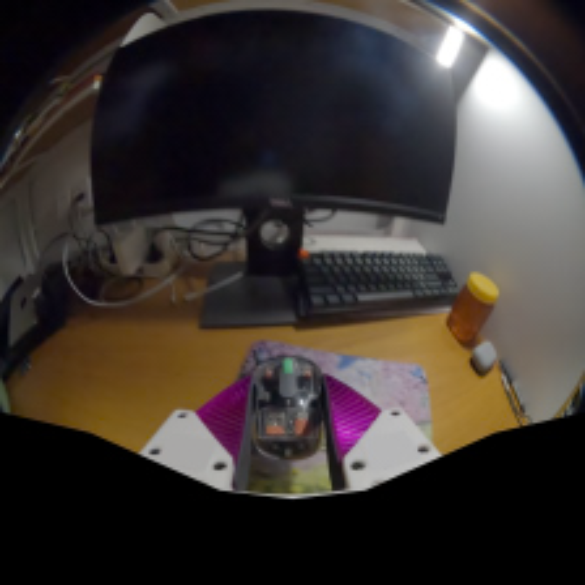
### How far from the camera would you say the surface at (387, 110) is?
20.9 centimeters

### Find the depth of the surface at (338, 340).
34.2 centimeters

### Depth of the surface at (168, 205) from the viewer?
23.9 centimeters

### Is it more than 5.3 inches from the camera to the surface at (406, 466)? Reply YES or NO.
NO

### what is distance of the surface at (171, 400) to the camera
23.3 centimeters

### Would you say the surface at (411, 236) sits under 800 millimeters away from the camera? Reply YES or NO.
YES

